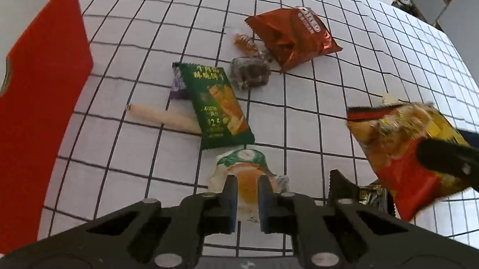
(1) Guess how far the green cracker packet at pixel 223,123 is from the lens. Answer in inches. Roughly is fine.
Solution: 9 in
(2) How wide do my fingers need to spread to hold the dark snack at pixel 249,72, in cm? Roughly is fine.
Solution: 4 cm
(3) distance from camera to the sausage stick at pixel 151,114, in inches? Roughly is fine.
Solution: 9 in
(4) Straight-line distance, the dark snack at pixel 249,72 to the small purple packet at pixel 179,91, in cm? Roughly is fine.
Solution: 7 cm
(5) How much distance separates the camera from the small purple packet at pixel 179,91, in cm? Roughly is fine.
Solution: 25 cm
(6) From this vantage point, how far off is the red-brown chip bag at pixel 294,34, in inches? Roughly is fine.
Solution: 11 in
